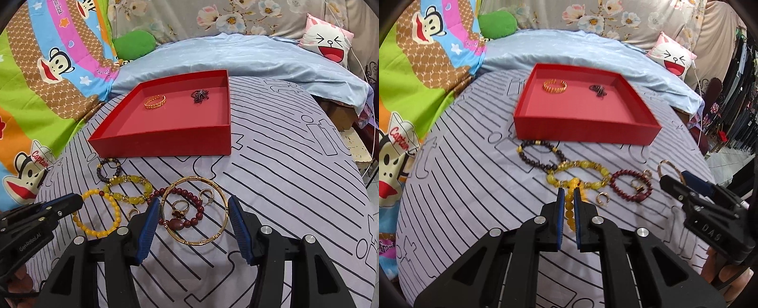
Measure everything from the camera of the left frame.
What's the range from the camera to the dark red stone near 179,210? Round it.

I'd say 16 cm.

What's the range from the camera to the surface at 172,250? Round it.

I'd say 14 cm.

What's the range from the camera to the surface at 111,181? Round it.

I'd say 22 cm.

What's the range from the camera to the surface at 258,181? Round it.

I'd say 17 cm.

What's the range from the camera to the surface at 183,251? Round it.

I'd say 14 cm.

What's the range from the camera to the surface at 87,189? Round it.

I'd say 23 cm.

